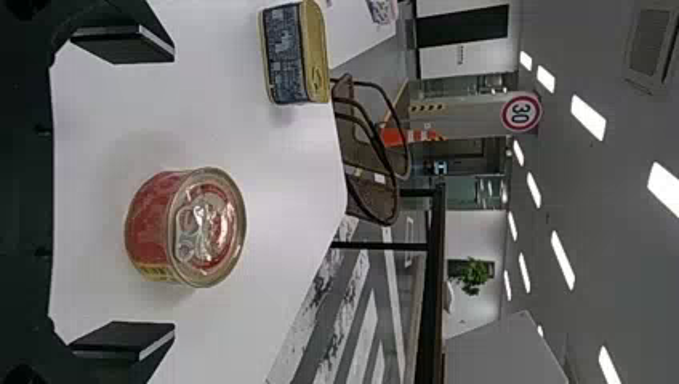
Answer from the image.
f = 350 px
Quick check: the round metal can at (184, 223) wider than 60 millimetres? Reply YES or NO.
YES

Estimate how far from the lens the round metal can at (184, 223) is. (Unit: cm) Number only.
20.4

